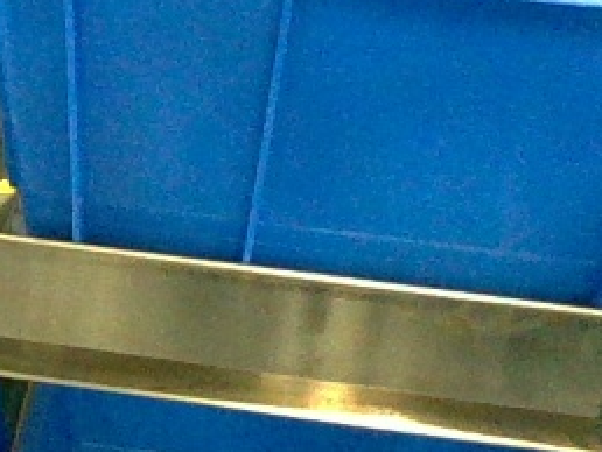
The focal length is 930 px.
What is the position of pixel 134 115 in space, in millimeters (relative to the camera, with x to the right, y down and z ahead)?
(-58, -39, 320)

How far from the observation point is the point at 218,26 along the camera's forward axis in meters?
0.290

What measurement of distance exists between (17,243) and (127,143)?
0.176 ft

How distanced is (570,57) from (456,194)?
0.068 meters

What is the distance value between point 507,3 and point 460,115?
0.153 feet

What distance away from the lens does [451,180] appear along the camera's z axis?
339 mm

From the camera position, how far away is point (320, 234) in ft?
1.188

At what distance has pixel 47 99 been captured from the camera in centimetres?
31.7

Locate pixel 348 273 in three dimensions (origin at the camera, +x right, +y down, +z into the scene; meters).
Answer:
(0.017, 0.018, 0.377)

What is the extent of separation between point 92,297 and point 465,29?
161 mm

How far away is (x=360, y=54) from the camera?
0.296 meters

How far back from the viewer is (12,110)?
1.059 ft

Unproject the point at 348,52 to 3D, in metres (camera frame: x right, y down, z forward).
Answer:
(0.014, -0.054, 0.296)

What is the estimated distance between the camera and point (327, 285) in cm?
33.6

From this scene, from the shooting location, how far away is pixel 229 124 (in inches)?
12.65

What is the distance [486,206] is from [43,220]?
170mm

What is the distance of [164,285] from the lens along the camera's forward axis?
1.102ft

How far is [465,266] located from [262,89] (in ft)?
0.378
